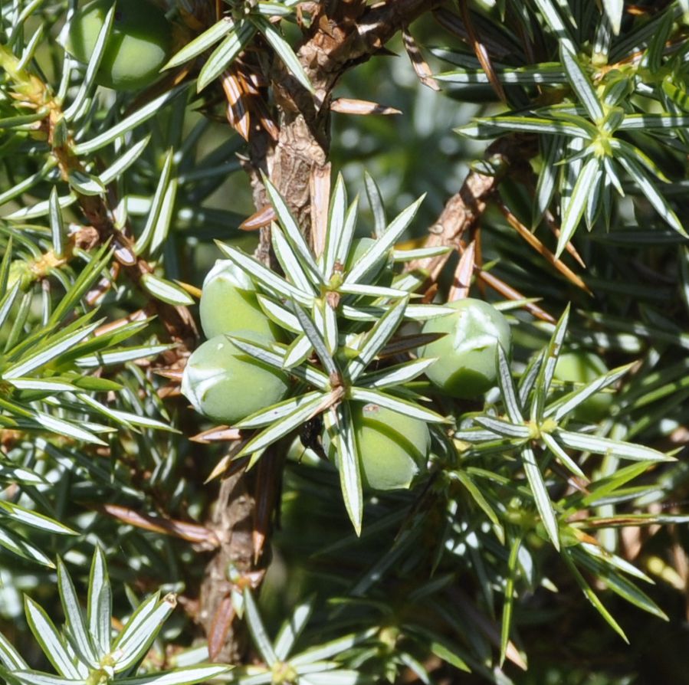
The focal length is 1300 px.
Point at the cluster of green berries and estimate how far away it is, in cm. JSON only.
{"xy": [372, 422], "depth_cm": 11.5}
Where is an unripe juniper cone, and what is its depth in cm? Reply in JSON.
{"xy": [466, 348], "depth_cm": 11.9}
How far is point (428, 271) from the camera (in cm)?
13.2
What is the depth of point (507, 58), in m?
0.129
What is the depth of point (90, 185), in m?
0.125
